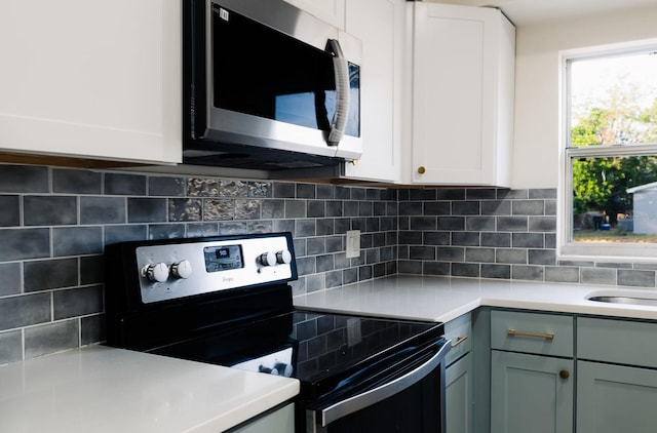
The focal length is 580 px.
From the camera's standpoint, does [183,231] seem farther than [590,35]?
No

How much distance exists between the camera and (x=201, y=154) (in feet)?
4.80

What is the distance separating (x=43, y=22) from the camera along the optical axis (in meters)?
1.02

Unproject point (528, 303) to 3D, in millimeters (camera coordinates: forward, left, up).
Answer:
(2186, -752, -327)

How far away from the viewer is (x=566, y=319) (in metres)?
2.13

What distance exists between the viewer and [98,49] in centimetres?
112

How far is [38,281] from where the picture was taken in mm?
1368

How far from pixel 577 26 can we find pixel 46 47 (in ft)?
7.84

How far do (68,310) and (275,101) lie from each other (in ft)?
2.42

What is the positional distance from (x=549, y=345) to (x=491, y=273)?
0.70m

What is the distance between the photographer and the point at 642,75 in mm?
2627

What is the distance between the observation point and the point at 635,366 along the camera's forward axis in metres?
2.03

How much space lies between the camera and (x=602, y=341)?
2.08 meters

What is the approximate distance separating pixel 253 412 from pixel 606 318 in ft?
4.96

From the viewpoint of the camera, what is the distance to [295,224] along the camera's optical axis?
226cm

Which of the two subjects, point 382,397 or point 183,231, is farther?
point 183,231

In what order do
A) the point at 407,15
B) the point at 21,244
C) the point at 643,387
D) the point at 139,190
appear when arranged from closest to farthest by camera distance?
the point at 21,244 < the point at 139,190 < the point at 643,387 < the point at 407,15

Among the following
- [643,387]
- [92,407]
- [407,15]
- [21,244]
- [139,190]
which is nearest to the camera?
[92,407]

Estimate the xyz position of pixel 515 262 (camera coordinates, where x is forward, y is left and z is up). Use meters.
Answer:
(2.79, -0.90, -0.22)

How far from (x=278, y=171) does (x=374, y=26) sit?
65cm

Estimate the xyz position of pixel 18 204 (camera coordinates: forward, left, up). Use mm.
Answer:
(1325, 707, 27)

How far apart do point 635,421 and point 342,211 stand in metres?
1.37

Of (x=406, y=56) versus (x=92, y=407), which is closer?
(x=92, y=407)
